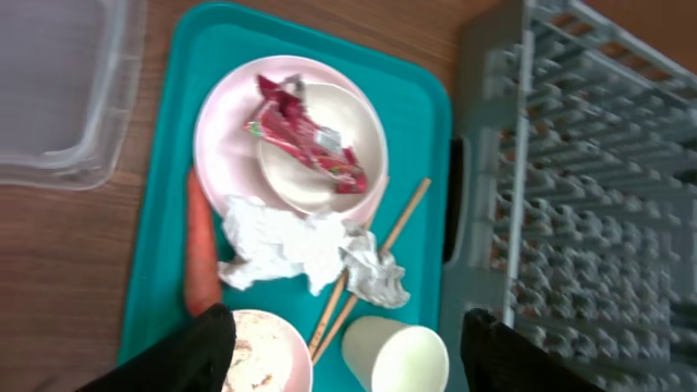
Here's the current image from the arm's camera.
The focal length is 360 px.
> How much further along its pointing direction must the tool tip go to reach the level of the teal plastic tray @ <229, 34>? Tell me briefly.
Approximately 29.7 cm.
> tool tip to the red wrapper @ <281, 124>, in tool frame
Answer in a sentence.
Move 5.3 cm left, 0.1 cm up and 20.1 cm forward.
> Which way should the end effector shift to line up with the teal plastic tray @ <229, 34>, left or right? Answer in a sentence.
The answer is left.
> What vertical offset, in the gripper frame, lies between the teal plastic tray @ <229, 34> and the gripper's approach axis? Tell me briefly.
Roughly 6.4 cm up.
